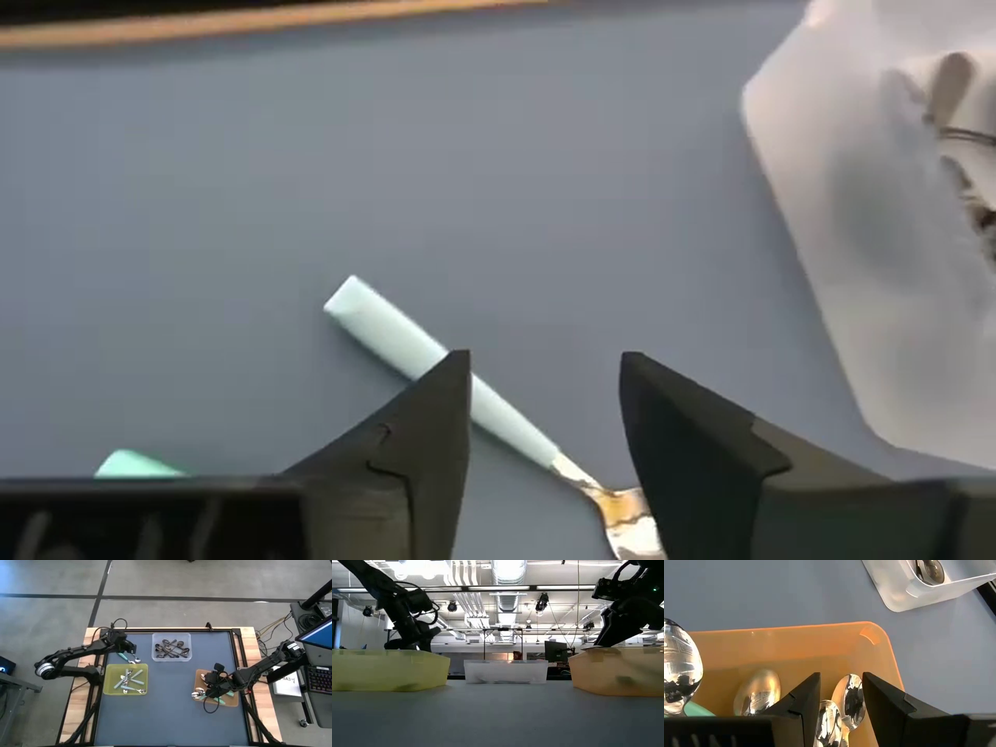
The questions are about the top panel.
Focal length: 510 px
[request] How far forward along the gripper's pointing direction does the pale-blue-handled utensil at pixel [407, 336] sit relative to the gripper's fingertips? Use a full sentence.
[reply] Counting only the direction the gripper points, the pale-blue-handled utensil at pixel [407, 336] is ahead of the jaw tips by 53mm.
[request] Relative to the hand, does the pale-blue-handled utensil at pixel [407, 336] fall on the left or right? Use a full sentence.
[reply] The pale-blue-handled utensil at pixel [407, 336] lies to the gripper's left.
